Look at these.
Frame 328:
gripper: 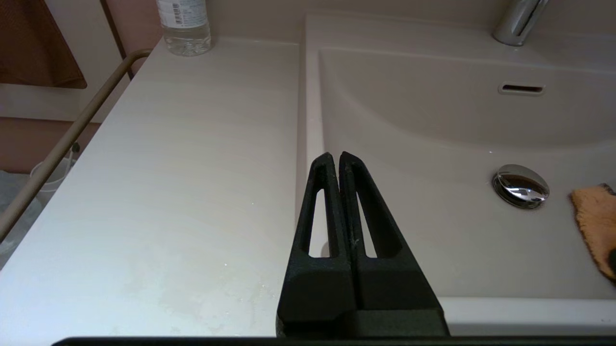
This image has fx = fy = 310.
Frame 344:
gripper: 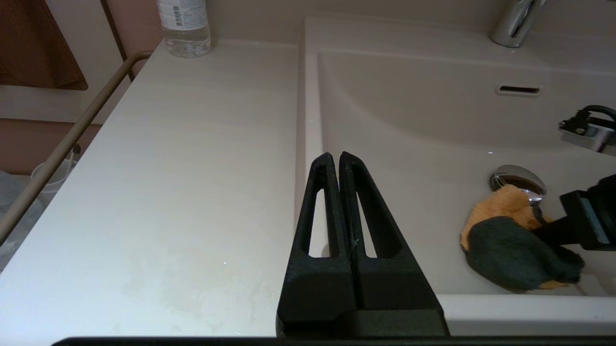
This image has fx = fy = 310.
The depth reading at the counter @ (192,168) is 322 mm.
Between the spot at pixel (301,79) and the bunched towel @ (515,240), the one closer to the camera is the bunched towel @ (515,240).
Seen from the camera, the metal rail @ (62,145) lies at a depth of 352 mm.
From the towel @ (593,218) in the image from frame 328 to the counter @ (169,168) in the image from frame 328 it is 512 mm.
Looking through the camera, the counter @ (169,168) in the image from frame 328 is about 315 mm away.
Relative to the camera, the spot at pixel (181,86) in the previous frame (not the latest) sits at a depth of 412 mm.
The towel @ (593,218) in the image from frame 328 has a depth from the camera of 389 mm.
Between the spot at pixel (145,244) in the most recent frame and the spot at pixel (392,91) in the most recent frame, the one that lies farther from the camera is the spot at pixel (392,91) in the most recent frame.
